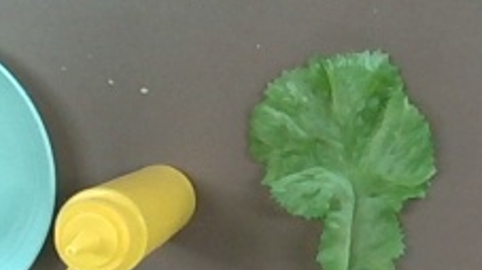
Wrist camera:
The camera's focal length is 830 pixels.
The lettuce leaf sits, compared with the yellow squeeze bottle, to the right in the photo.
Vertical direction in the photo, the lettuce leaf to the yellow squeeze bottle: down.
